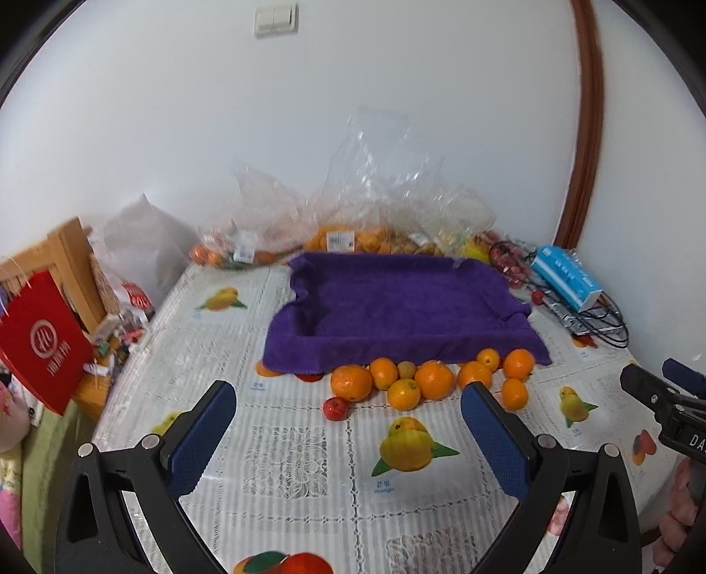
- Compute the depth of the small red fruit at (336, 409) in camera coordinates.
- About 25.0 centimetres from the camera.
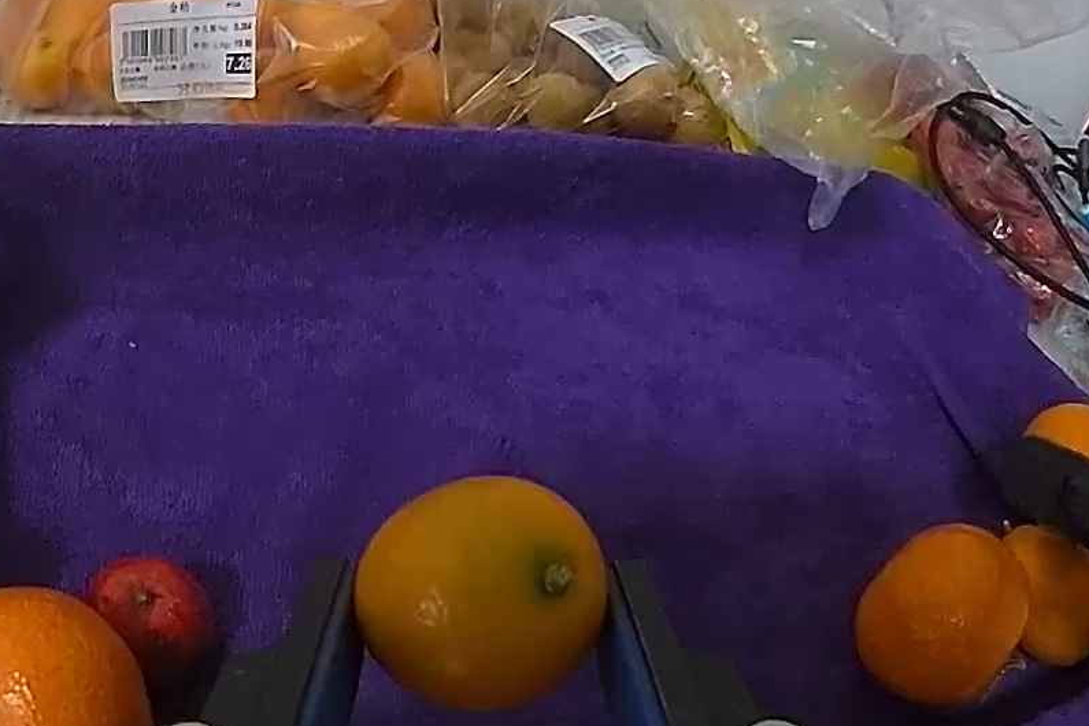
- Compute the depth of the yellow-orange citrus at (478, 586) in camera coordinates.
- About 10.0 centimetres from the camera.
